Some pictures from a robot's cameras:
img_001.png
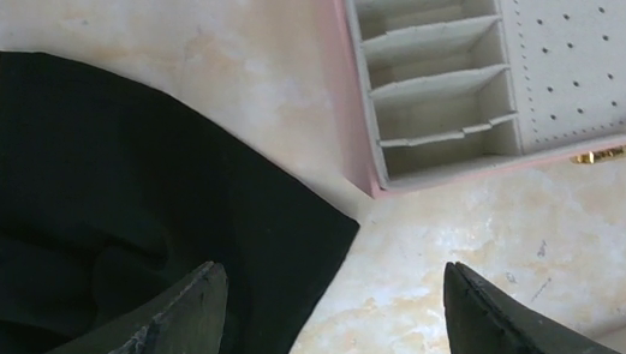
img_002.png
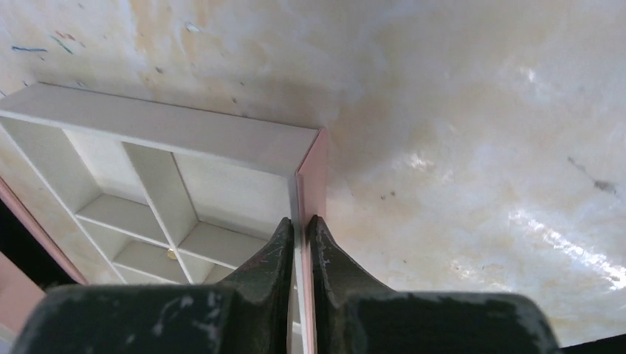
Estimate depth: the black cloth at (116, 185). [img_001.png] 24.3 cm.
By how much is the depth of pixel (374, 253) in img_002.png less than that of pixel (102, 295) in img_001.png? 6.0 cm.
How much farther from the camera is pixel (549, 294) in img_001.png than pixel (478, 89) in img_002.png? 20.5 cm.
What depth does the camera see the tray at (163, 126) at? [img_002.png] 13.4 cm.
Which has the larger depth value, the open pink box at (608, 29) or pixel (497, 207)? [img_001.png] Pixel (497, 207).
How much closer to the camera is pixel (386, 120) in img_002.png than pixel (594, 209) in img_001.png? 18.3 cm.
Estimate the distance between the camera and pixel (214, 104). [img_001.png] 28.4 cm.
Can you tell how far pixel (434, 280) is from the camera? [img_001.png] 30.3 cm.
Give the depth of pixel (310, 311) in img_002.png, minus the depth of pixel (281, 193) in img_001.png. -12.4 cm.
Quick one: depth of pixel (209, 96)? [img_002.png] 14.3 cm.
